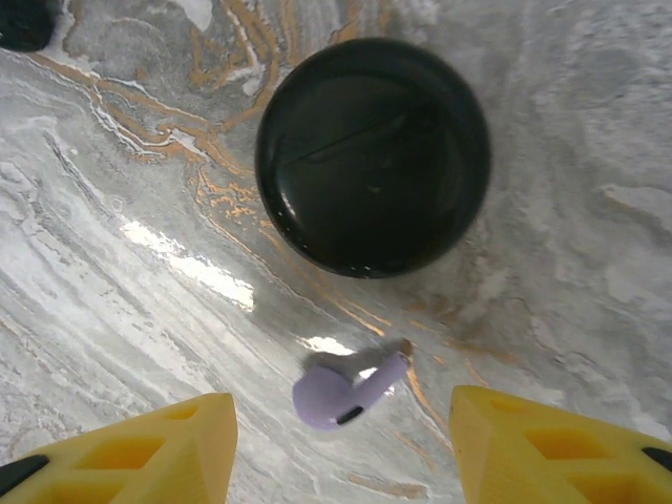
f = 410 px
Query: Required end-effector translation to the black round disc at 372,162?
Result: Right 0.6 centimeters, up 5.4 centimeters, forward 1.1 centimeters.
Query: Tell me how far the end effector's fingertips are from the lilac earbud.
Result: About 2.2 centimeters.
